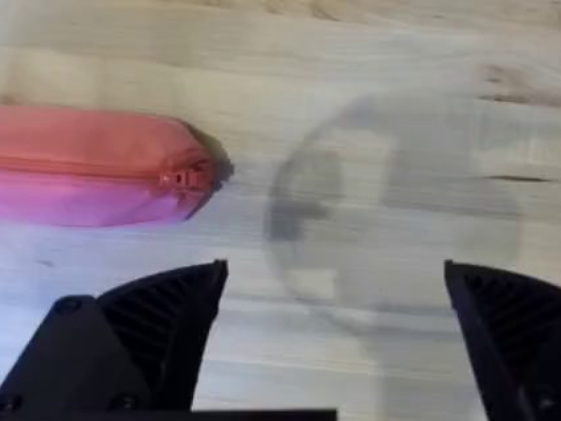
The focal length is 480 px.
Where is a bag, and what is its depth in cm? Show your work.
Pixel: (56, 166)
Edge pixels: (54, 223), (60, 107)
Apparent size = sqrt((60 - 54)^2 + (223 - 107)^2) = 116 px
True size: about 7.7 cm
Distance from the camera = focal length * true size / apparent size = 480 * 7.7 / 116 = 31.9 cm
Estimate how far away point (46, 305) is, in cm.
40.1
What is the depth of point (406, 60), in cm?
37.0
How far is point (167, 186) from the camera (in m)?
0.310
